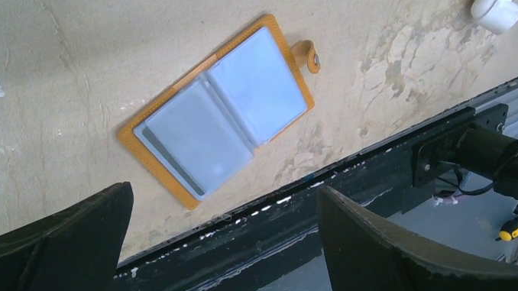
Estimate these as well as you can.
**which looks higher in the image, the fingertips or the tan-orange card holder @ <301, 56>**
the tan-orange card holder @ <301, 56>

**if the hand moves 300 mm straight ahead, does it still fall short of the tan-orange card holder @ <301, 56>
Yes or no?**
no

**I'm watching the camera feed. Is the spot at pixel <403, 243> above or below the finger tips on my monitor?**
below

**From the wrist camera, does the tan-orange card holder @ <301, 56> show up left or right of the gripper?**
right

